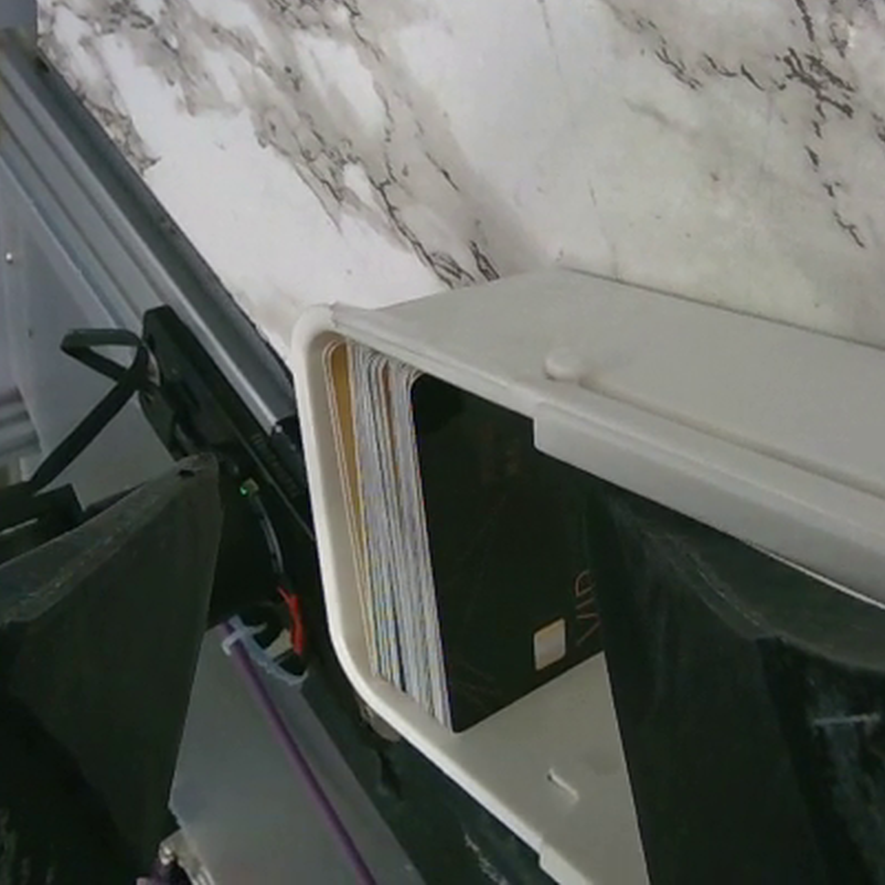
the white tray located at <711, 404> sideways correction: 1.8 in to the right
